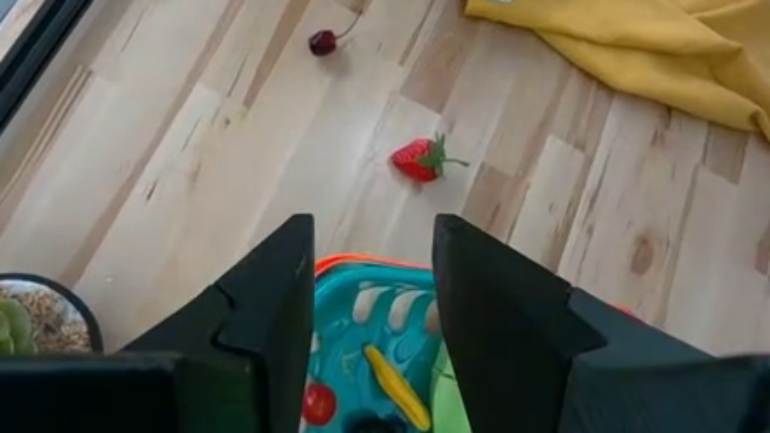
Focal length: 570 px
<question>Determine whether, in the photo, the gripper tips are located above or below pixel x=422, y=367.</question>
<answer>above</answer>
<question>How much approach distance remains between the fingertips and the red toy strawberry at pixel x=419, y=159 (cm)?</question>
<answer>28.1 centimeters</answer>
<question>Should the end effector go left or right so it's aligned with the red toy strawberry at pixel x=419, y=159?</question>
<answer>right</answer>
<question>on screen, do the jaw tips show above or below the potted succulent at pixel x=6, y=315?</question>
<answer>above</answer>
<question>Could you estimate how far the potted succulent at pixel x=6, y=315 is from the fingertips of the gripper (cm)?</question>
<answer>26.6 centimeters</answer>
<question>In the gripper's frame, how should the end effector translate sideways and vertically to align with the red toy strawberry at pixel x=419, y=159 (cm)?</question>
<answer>right: 5.2 centimeters, then down: 9.2 centimeters</answer>
